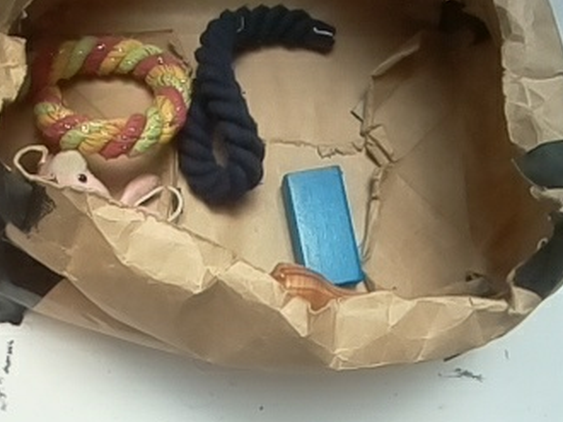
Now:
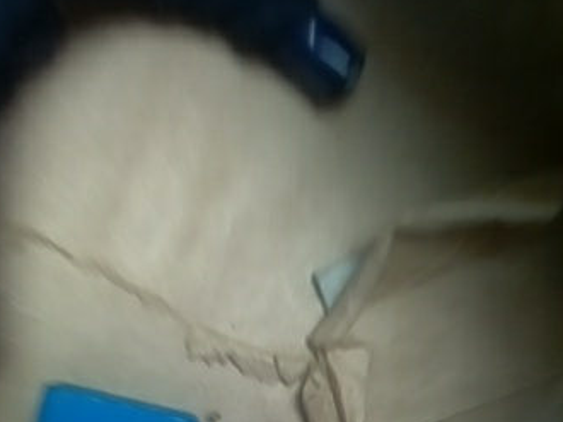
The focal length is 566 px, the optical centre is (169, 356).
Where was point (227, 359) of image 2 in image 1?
[335, 152]
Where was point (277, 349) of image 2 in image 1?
[351, 140]
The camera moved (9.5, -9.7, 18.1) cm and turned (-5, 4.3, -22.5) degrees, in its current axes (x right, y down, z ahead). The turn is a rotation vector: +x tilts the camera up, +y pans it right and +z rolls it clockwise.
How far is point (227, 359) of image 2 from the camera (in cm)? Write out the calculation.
Match in image 1: (335, 152)
Lens distortion: small
Corrected for the turn = (335, 152) rotated by (5, -4.3, 22.5) degrees = (370, 174)
Parallax in y = 174 − 359 = -185 px
Pixels from centre = 174 − 356 = -182 px
Depth = (focal length × move down − pixels from centre × move ahead) / parallax = (566 × (-9.7) − (-182) × 18.1) / (-185) = (-5490.2 − (-3294.2)) / (-185) = -2196 / (-185) = 11.9 cm
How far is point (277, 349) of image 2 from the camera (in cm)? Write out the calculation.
Match in image 1: (351, 140)
Lens distortion: small
Corrected for the turn = (351, 140) rotated by (5, -4.3, 22.5) degrees = (389, 169)
Parallax in y = 169 − 349 = -180 px
Pixels from centre = 169 − 356 = -187 px
Depth = (focal length × move down − pixels from centre × move ahead) / parallax = (566 × (-9.7) − (-187) × 18.1) / (-180) = (-5490.2 − (-3384.7)) / (-180) = -2105.5 / (-180) = 11.7 cm
